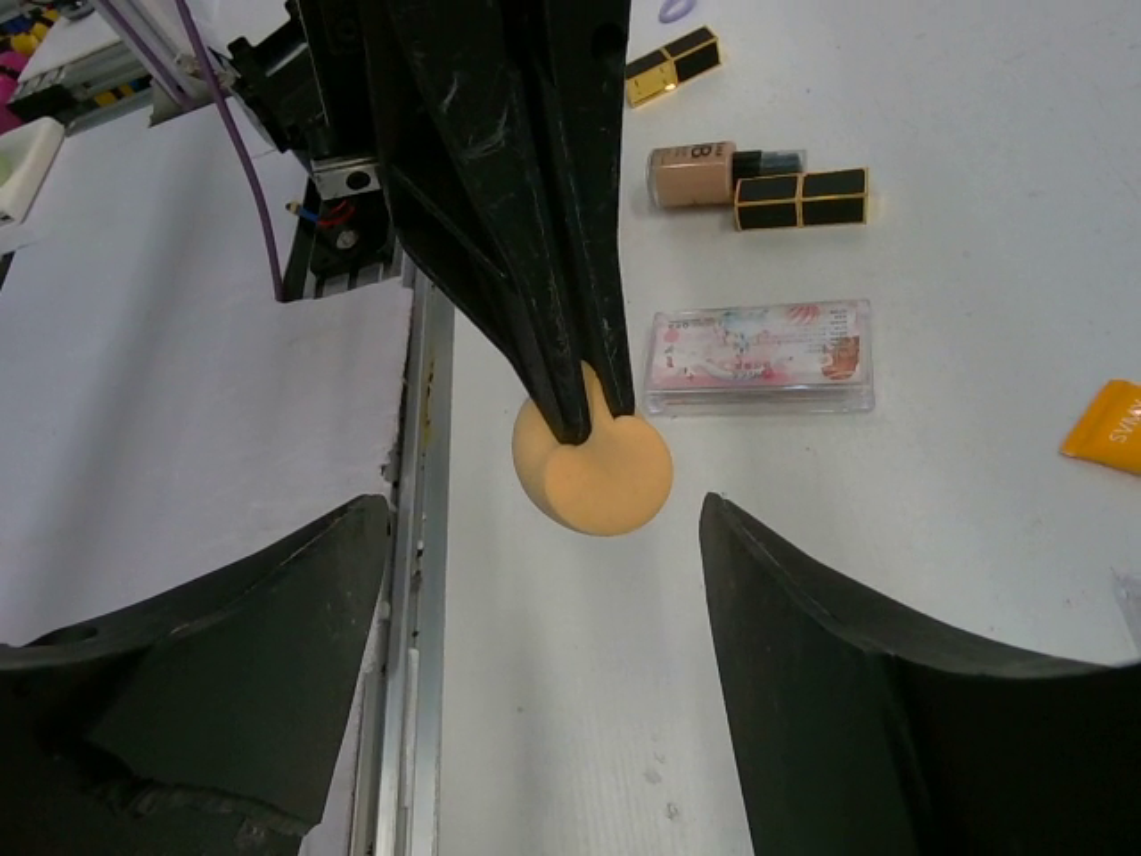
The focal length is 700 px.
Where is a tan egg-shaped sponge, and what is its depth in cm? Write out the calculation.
Position in the image: (603, 485)
Opposite edges: (541, 510), (631, 415)
Apparent size = sqrt((631 - 541)^2 + (510 - 415)^2) = 131 px
Actual size: about 3.0 cm
Distance from the camera = focal length * actual size / apparent size = 700 * 3.0 / 131 = 16.0 cm
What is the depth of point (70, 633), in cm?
7.9
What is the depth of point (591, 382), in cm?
16.0
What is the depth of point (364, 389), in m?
0.468
